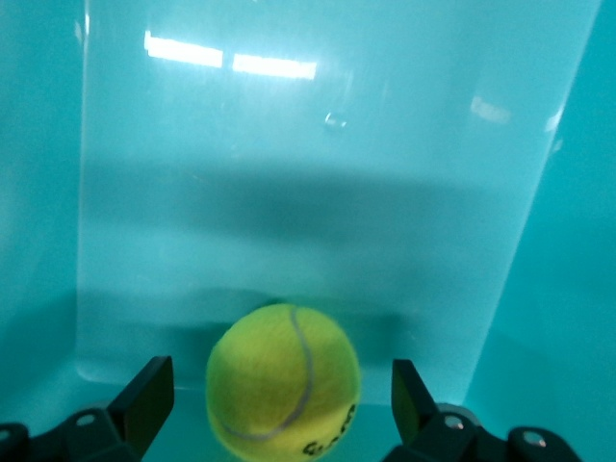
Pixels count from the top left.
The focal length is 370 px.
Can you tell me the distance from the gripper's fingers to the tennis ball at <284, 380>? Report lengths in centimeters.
1.2 cm
